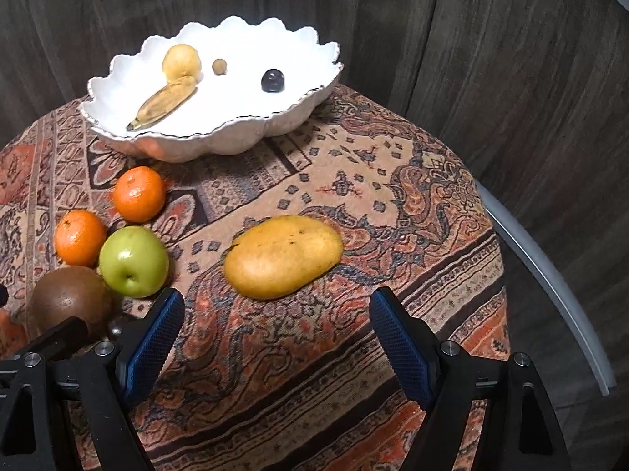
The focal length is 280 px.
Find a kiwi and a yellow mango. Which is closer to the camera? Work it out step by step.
Kiwi: pixel (66, 291), depth ≈ 13.3 cm
Yellow mango: pixel (286, 253), depth ≈ 16.3 cm
Compare the depths: 13.3 < 16.3
Answer: kiwi
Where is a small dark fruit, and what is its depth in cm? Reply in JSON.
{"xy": [273, 80], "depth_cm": 29.9}
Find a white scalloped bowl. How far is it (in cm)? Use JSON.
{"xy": [230, 107], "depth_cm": 30.1}
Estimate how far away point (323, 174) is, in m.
0.240
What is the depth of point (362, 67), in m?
0.369
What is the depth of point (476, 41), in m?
0.203
